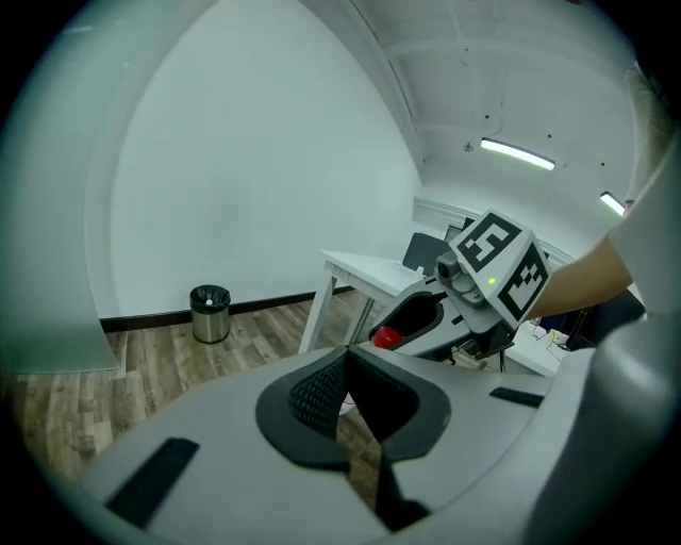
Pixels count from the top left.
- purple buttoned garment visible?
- no
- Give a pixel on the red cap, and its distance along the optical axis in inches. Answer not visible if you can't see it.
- (384, 336), 6.7in
